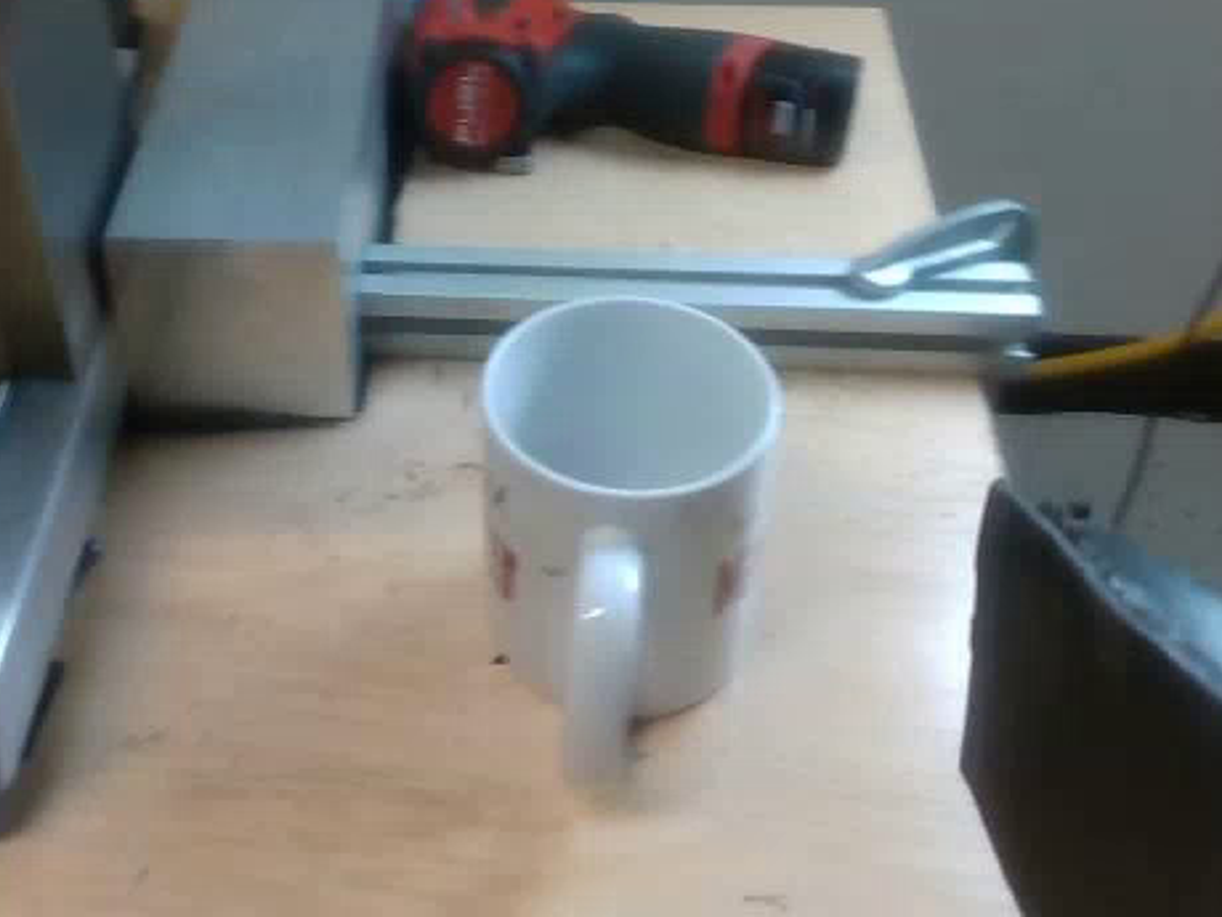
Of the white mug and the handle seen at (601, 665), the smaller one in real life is the handle.
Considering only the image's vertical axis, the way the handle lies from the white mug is down.
